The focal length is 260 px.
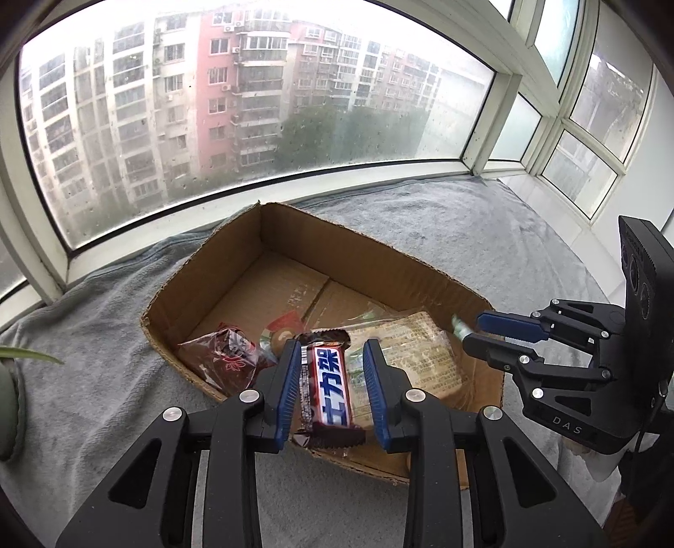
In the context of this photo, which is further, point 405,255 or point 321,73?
point 321,73

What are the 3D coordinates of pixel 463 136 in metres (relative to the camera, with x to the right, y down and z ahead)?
(0.324, -0.356, 0.512)

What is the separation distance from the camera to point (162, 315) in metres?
0.160

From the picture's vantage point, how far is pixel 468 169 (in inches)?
22.52

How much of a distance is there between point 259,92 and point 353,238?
204mm

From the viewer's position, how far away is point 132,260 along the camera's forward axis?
0.227m

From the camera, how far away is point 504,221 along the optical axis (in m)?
0.453

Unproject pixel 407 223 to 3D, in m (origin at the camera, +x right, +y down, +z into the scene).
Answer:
(0.111, -0.084, 0.363)

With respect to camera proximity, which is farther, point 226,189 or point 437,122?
point 437,122

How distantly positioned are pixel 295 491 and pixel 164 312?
0.162 m

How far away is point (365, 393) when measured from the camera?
16.0 centimetres

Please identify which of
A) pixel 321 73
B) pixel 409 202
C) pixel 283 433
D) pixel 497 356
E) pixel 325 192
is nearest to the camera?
pixel 283 433

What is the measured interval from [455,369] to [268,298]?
17.5cm

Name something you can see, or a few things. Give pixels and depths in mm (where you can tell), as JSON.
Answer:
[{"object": "chocolate bar", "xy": [328, 392]}, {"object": "dark red packet", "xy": [227, 354], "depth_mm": 161}, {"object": "open cardboard box", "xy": [378, 274], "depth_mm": 242}]

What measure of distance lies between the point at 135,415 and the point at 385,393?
0.658ft

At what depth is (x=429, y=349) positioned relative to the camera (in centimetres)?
18.7

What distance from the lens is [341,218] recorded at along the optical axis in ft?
1.119

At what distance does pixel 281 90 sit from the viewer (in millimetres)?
242
